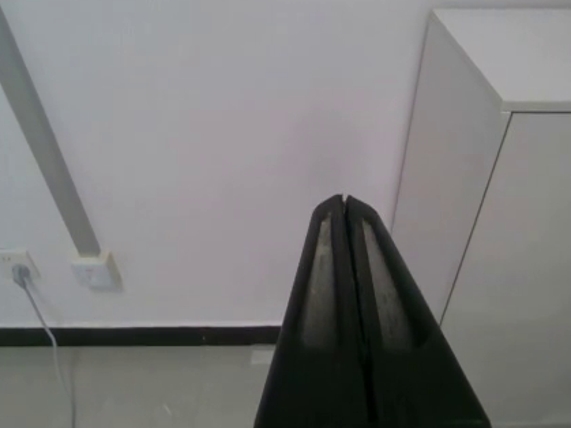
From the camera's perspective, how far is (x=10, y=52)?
593 millimetres

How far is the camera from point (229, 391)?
3.094 ft

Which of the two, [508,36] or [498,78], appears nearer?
[498,78]

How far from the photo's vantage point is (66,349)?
3.385 ft

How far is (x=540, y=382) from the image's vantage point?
2.089 ft

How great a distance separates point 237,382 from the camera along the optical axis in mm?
960

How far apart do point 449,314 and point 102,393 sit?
0.776 meters

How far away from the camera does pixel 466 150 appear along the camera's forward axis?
42.8 cm

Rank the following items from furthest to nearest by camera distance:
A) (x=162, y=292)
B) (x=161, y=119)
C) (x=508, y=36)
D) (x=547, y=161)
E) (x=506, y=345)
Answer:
(x=162, y=292) > (x=161, y=119) > (x=506, y=345) > (x=508, y=36) > (x=547, y=161)

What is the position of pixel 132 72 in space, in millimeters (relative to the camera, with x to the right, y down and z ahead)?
(-203, -187, 613)

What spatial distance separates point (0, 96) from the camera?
2.088ft

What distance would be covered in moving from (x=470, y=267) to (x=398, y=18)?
1.060 feet

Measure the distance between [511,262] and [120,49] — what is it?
0.535 m

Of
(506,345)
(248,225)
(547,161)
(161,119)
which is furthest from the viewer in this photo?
(248,225)

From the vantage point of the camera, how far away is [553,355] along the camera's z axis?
58.4 cm

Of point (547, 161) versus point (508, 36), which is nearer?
point (547, 161)

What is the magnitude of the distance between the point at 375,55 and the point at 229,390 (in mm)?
723

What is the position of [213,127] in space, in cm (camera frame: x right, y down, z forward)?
(-10.5, -12.6, 66.5)

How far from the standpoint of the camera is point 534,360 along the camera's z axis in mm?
590

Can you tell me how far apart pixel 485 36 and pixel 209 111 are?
36.9 cm

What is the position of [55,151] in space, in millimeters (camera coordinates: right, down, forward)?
(-343, -92, 689)

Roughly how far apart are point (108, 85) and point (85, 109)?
56 mm
